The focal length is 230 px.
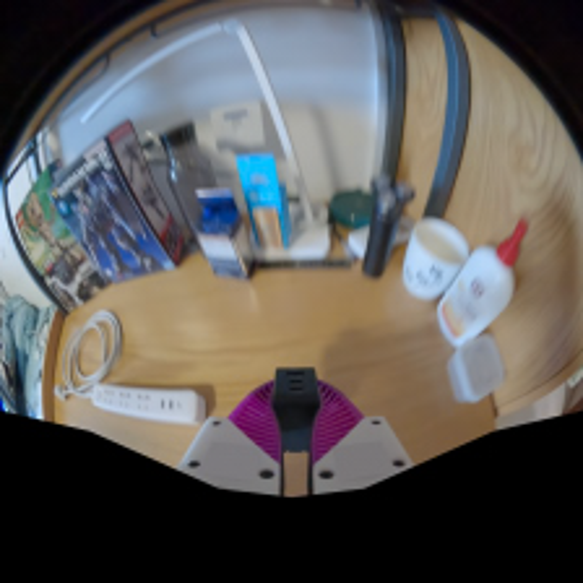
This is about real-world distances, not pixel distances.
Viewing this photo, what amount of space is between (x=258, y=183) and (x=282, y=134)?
0.081 metres

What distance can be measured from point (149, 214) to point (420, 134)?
1.622 ft

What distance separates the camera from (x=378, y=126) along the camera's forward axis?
358 mm

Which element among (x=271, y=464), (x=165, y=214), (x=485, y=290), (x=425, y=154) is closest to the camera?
(x=271, y=464)

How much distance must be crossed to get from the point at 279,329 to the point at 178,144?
302 mm

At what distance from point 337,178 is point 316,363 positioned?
40.5 centimetres

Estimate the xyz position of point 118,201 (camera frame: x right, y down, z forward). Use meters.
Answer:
(-0.268, -0.137, 0.251)

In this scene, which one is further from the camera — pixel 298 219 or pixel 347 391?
pixel 298 219

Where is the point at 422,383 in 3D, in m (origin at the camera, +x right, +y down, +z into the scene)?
(0.174, 0.124, 0.248)

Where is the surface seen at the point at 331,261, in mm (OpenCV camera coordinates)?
(67, -49, 379)

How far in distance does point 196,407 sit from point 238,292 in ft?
0.627

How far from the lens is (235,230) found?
30.1cm

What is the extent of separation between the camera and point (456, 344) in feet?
0.851

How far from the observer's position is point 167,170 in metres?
0.265

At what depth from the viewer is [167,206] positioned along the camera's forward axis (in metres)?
0.377

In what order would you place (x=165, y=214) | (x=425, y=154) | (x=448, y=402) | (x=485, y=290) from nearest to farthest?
1. (x=485, y=290)
2. (x=448, y=402)
3. (x=425, y=154)
4. (x=165, y=214)

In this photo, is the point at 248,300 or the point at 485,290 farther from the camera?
the point at 248,300

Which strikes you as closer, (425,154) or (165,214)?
(425,154)

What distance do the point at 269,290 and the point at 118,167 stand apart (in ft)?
1.014

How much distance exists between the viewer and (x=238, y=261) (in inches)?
13.11

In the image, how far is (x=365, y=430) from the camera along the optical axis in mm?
87

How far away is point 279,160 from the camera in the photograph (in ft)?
1.348

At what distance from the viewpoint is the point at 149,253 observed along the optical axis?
0.360 metres
